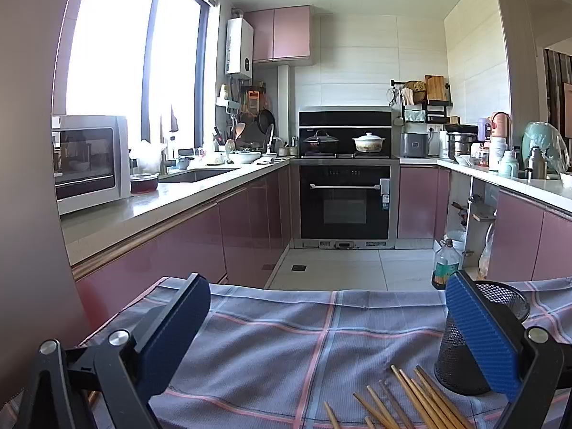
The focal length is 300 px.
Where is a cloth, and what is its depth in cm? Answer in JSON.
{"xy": [241, 409], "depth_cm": 21.6}
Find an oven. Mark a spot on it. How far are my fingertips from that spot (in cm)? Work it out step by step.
Where the fingertips would meet: pixel (327, 268), depth ~ 13.1 cm
Oven: pixel (344, 204), depth ~ 249.9 cm
Ahead = object depth - fingertip depth = 249.9 - 13.1 = 236.8 cm
Right of the fingertips ~ 14.6 cm
Down from the fingertips ~ 7.5 cm
Distance = sqrt(ahead**2 + right**2 + down**2) = sqrt(236.8**2 + 14.6**2 + 7.5**2) = 237.4 cm
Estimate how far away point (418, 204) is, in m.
2.44
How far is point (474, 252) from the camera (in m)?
1.75
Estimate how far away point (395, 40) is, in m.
2.73
